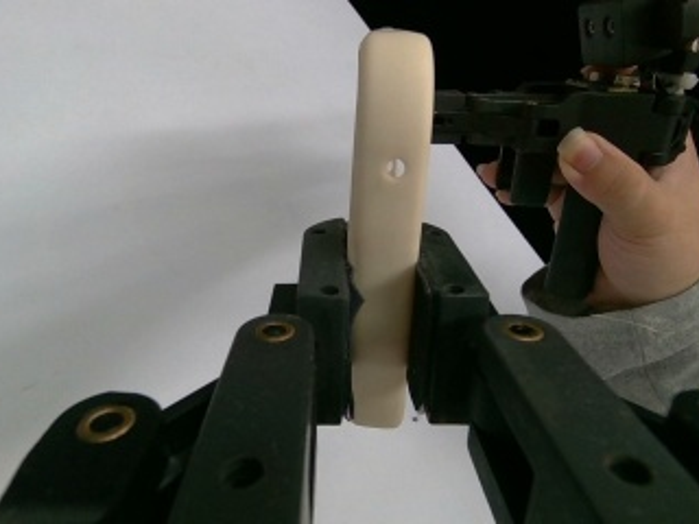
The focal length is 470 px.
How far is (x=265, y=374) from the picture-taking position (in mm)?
66

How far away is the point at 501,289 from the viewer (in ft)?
1.410

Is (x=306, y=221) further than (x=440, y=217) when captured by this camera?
No

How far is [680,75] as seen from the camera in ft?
0.758

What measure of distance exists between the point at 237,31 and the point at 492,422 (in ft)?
1.215

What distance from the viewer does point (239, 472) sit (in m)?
0.052

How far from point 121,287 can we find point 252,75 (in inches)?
8.27

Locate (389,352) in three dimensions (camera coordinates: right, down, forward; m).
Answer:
(0.009, 0.019, 0.101)

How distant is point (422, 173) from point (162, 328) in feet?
0.521

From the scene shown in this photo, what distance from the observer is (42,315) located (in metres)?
0.179

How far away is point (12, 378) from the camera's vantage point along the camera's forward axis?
16.3 cm

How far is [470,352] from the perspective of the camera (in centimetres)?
8.5

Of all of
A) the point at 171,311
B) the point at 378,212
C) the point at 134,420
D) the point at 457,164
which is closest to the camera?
the point at 134,420

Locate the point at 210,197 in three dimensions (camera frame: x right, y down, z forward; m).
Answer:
(-0.078, -0.036, 0.264)

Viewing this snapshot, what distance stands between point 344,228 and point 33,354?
0.132m

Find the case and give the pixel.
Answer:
(383,219)

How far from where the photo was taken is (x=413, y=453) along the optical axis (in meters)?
0.266

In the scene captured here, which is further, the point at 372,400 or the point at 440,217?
the point at 440,217
